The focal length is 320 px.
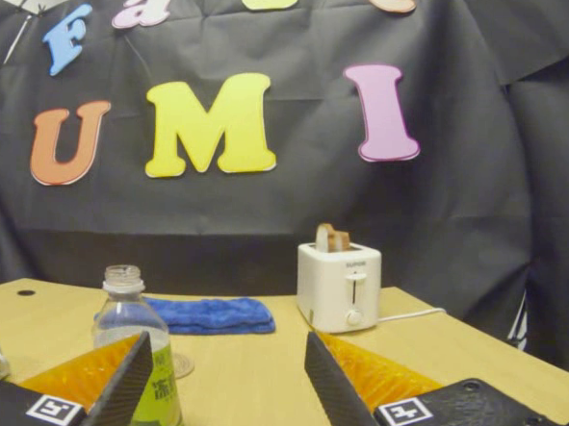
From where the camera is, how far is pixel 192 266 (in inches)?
29.31

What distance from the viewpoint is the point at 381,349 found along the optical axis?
43.6 centimetres

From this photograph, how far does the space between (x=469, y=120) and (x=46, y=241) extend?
4.292 ft

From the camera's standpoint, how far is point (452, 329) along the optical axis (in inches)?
18.35

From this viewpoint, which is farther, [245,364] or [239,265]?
[239,265]

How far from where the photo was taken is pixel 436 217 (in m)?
0.708

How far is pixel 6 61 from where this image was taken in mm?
819

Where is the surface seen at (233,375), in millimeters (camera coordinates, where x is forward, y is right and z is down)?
(379, -62, 264)

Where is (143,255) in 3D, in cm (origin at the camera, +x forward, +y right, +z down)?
(74.3, -36.6, 13.1)

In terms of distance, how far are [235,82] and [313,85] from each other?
214 mm

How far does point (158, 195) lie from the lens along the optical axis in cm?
74.8

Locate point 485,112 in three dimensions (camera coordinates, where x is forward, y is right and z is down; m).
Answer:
(0.679, 0.578, -0.302)

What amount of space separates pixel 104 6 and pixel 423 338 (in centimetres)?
163.4

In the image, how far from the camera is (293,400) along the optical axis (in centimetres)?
31.3

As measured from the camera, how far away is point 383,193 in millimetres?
720

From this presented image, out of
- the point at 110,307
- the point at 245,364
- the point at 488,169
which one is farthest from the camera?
the point at 488,169

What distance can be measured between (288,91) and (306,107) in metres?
0.072

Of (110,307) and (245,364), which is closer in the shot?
(110,307)

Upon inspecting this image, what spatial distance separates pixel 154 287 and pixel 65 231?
1.118 ft

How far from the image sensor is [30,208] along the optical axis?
0.758 meters

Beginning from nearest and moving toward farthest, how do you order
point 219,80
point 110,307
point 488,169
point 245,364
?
point 110,307, point 245,364, point 488,169, point 219,80

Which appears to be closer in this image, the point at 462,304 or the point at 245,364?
the point at 245,364

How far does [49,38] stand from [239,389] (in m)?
1.586
